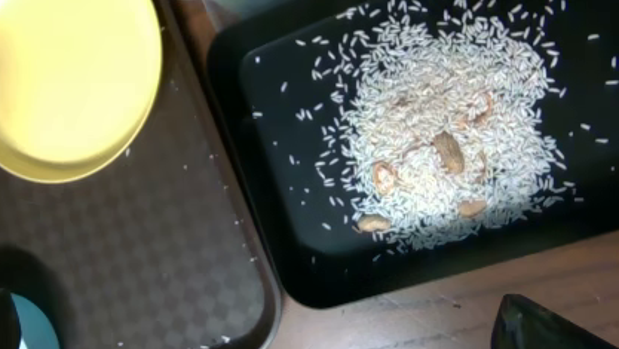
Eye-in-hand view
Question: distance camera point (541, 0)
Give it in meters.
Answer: About 0.305 meters.

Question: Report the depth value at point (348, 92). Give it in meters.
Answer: About 0.326 meters.

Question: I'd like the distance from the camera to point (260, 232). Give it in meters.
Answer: About 0.327 meters.

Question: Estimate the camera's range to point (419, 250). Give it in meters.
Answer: About 0.325 meters.

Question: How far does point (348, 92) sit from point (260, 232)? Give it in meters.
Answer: About 0.111 meters.

